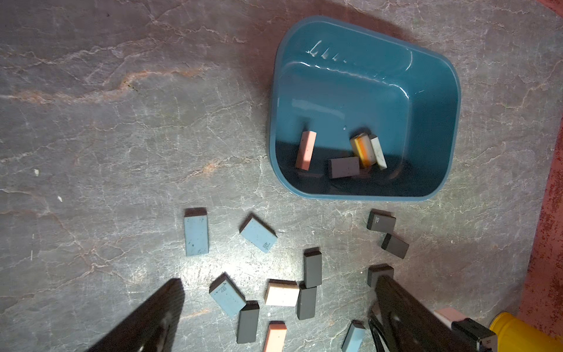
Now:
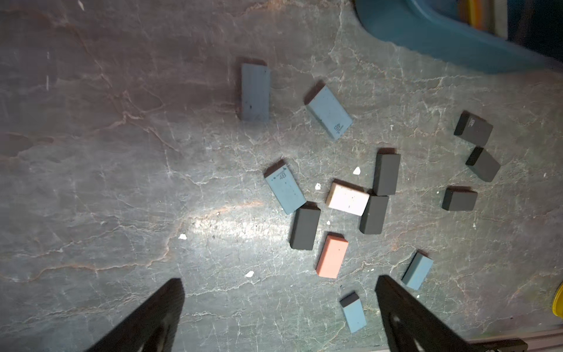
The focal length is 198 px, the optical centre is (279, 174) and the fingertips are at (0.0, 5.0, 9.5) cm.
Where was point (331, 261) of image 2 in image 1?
[272, 347]
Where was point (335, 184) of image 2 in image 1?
[270, 285]
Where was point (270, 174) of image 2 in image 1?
[213, 289]
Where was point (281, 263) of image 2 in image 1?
out of view
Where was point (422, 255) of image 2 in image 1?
[355, 326]
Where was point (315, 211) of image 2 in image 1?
[255, 310]
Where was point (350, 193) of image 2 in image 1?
[283, 291]
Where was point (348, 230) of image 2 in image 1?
[287, 316]
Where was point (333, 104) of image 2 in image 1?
[260, 230]
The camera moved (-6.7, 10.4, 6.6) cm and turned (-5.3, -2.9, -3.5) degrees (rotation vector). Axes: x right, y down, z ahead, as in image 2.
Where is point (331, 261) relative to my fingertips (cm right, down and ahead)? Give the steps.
Same point in image 1: (272, 347)
Lens distortion: small
Without the rotation = (272, 347) rotated by (5.3, 2.9, 3.5) degrees = (273, 316)
Shift in x = 273 − 331 = -58 px
Pixels from centre = 273 − 279 = -6 px
Depth = (focal length × move right − pixels from centre × move ahead) ÷ shift = (198 × (-6.7) − (-6) × 6.6) ÷ (-58) = (-1326.6 − (-39.6)) ÷ (-58) = -1287 ÷ (-58) = 22.2 cm
Right of the camera ≈ 5.8 cm
Down from the camera ≈ 9.1 cm
From the fingertips = (right, down, depth) − fingertips = (5.8, 9.1, 22.2) − (0.0, 5.0, 9.5) = (5.8, 4.1, 12.7) cm
Is that point where the fingertips would close? no
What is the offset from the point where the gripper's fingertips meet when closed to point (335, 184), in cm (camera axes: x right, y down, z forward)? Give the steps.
Same point in image 1: (270, 285)
Lens distortion: small, but non-square pixels can throw off triangulation
Depth by eye ≈ 21.0 cm
Right of the camera = (x − centre x) × depth ÷ focal length = (335 − 279) × 21.0 ÷ 198 = 5.9 cm
Down from the camera = (y − centre y) × depth ÷ focal length = (184 − 174) × 21.0 ÷ 198 = 1.1 cm
From the fingertips = (right, down, depth) − fingertips = (5.9, 1.1, 21.0) − (0.0, 5.0, 9.5) = (5.9, -3.9, 11.5) cm
Is that point where the fingertips would close? no
